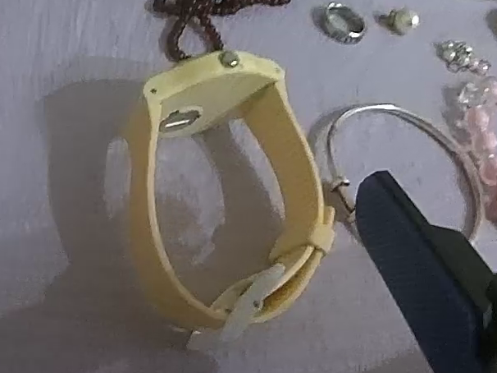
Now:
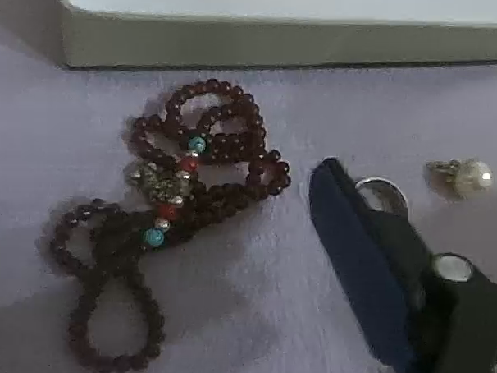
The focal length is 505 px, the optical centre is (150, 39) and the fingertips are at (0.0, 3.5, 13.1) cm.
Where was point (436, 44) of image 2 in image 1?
out of view
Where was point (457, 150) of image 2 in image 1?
[396, 7]
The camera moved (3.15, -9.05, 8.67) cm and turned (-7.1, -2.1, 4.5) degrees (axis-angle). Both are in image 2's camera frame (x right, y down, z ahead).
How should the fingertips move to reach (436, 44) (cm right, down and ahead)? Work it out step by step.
Same point in image 1: out of view, so can't triangulate
Depth ~ 15.1 cm
Right of the camera ~ 9.7 cm
Down from the camera ~ 0.2 cm
From the fingertips = (right, down, depth) - fingertips = (9.7, 0.2, 15.1) - (0.0, 3.5, 13.1) = (9.7, -3.3, 2.0) cm
Between the fingers? no
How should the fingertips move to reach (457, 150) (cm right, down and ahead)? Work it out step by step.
Same point in image 1: (396, 7)
Lens distortion: too large to triangulate
Depth ~ 14.3 cm
Right of the camera ~ 10.3 cm
Down from the camera ~ 3.7 cm
From the fingertips = (right, down, depth) - fingertips = (10.3, 3.7, 14.3) - (0.0, 3.5, 13.1) = (10.3, 0.2, 1.2) cm
Between the fingers? no
